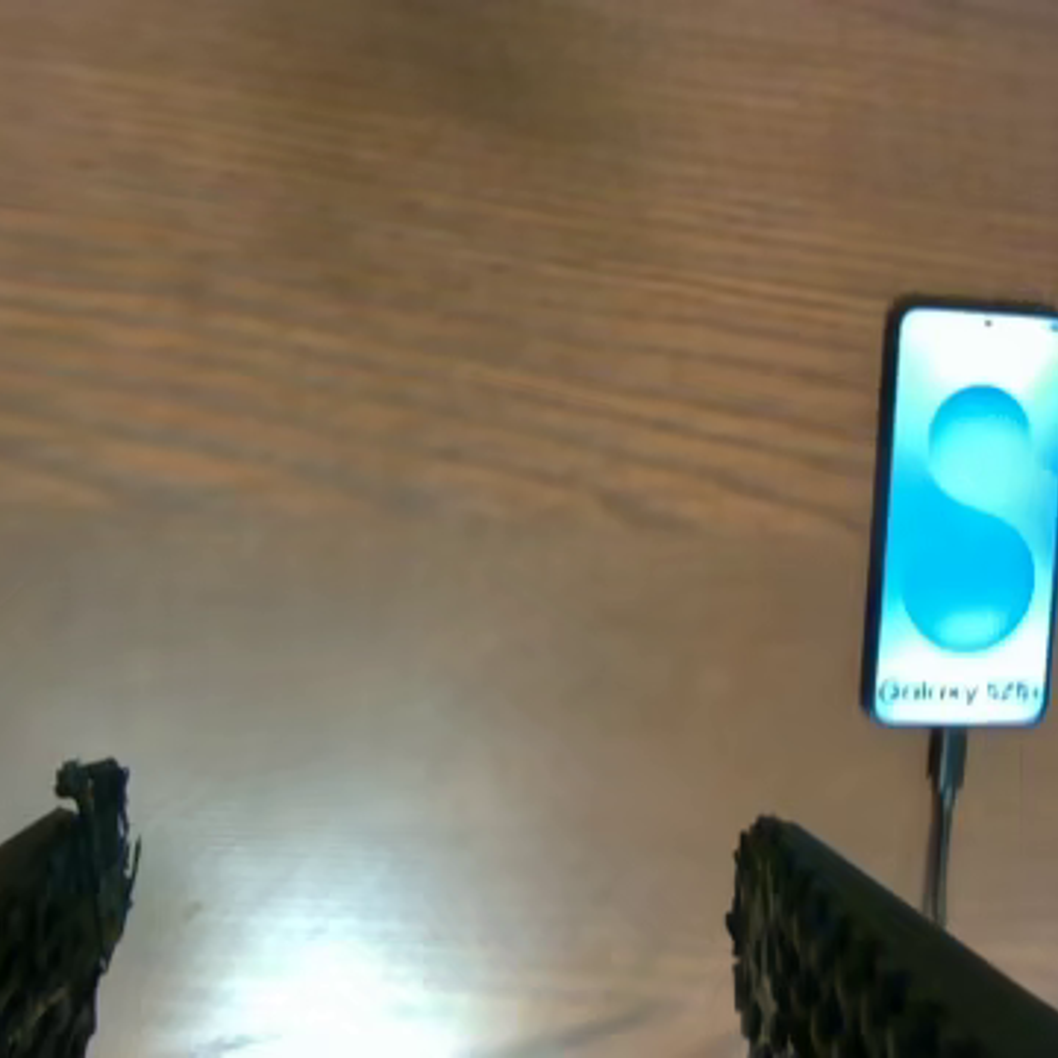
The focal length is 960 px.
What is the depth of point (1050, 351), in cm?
35.9
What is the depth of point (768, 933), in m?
0.087
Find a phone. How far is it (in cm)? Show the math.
Location: (983, 354)
Edge pixels: (954, 723), (983, 303)
Span in the image = sqrt((983 - 954)**2 + (723 - 303)**2) = 421 px
Physical span ~ 16.0 cm
Distance from the camera = focal length * physical span / span in the image = 960 * 16.0 / 421 = 36.5 cm
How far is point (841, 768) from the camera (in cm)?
36.7
